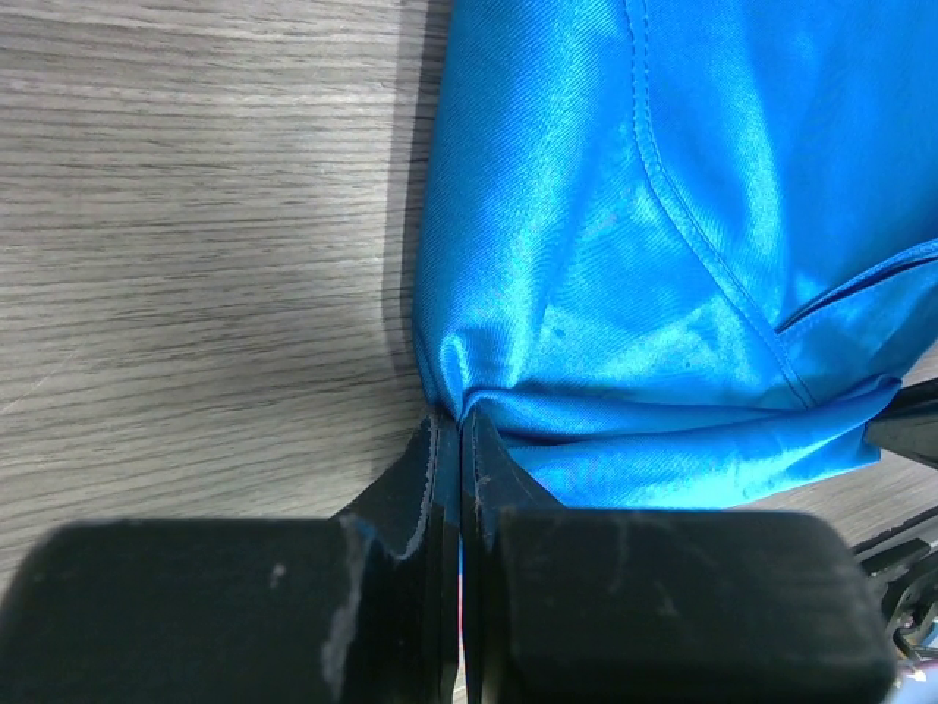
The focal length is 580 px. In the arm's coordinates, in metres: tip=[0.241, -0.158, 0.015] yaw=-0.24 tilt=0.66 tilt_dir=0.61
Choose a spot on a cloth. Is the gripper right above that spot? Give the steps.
Cloth: at (679, 255)
Where the gripper would land: (448, 417)
Gap right in the image ≈ 0.074 m
Gap up in the image ≈ 0.036 m
Image right, in the arm's axes = (cos(yaw), sin(yaw)) = (cos(-0.24), sin(-0.24)) = (0.971, -0.238)
Image up, in the arm's axes = (-sin(yaw), cos(yaw)) = (0.238, 0.971)
Move = gap right * image right + gap up * image up = 0.074 * (0.971, -0.238) + 0.036 * (0.238, 0.971) = (0.080, 0.017) m
New position = tip + move = (0.241, -0.158) + (0.080, 0.017) = (0.321, -0.141) m
Distance to move = sqrt(0.080^2 + 0.017^2) = 0.082 m
Lined up (within 0.02 m)? 0.082 >= 0.02, so no
